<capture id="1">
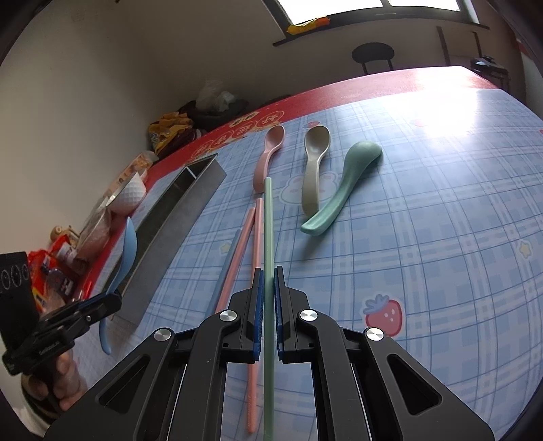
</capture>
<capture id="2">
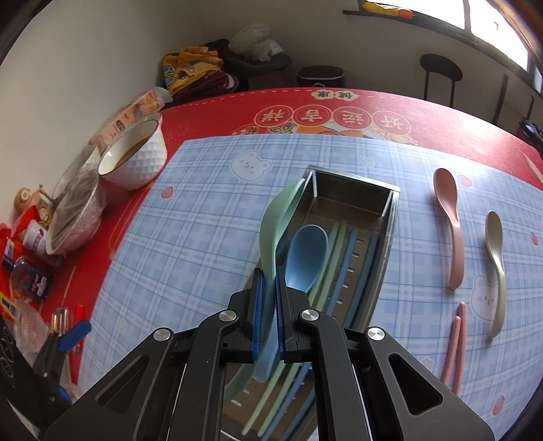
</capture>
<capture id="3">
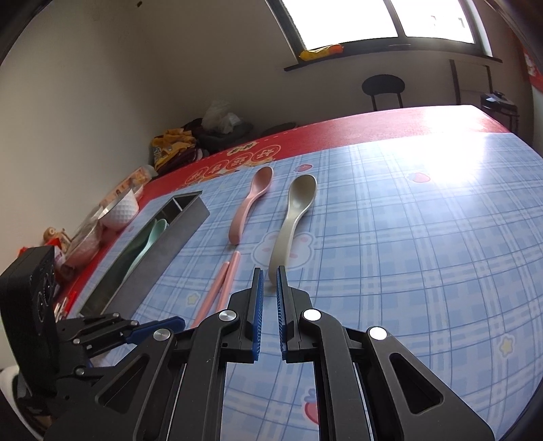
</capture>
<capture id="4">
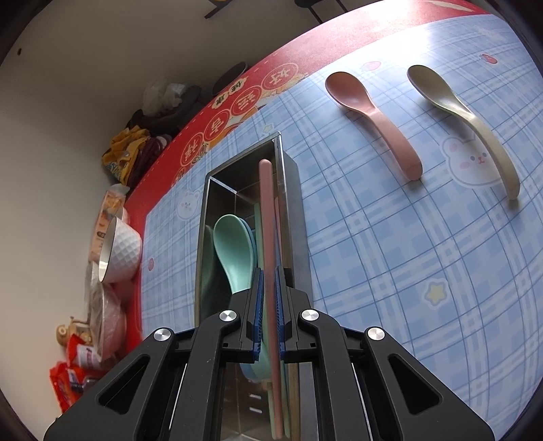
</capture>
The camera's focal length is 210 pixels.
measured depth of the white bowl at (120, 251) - 32.6 cm.
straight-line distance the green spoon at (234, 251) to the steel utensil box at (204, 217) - 4.5 cm.
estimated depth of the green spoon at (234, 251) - 18.1 cm.
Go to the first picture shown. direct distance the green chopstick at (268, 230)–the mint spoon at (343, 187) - 8.7 cm.
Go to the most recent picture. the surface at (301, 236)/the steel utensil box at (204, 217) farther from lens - The steel utensil box at (204, 217).
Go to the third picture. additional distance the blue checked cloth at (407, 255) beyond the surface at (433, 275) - 2.4 cm.
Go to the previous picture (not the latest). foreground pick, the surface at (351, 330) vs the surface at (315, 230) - The surface at (351, 330).
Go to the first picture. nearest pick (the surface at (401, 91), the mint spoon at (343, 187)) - The mint spoon at (343, 187).
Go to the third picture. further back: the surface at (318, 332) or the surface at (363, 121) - The surface at (363, 121).
